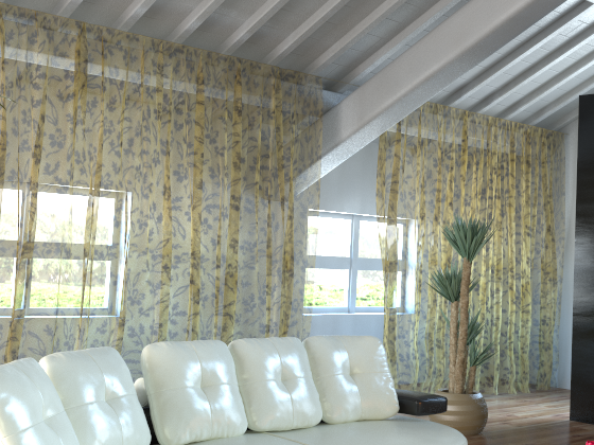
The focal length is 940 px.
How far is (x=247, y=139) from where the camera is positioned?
36.9ft

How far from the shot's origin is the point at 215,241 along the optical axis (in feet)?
37.8

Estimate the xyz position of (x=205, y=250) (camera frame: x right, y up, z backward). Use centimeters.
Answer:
(-111, -34, -1150)

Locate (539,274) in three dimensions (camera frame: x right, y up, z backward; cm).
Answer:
(410, -89, -1586)

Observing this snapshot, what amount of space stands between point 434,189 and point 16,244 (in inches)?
262

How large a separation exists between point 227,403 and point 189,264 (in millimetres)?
7256

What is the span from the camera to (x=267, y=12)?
632 centimetres

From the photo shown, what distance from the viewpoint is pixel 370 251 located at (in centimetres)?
905

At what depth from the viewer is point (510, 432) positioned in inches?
267

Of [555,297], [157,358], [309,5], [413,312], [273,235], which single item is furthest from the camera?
[555,297]

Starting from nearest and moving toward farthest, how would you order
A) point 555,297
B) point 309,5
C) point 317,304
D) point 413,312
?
point 309,5, point 317,304, point 413,312, point 555,297

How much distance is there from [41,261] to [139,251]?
1098 millimetres

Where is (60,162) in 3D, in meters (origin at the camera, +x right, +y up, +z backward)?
(-2.68, 0.68, -10.74)

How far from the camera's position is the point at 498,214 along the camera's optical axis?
20.5 m

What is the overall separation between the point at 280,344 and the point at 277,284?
724cm

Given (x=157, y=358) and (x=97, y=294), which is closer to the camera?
(x=157, y=358)

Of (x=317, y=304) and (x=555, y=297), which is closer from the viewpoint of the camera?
(x=317, y=304)

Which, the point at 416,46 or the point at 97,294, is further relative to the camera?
the point at 97,294

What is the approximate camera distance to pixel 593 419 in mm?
7317

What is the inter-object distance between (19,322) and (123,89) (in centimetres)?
412

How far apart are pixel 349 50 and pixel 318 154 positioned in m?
5.12

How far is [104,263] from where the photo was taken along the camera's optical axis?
1060 cm

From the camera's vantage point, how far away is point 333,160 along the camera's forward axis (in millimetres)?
7564
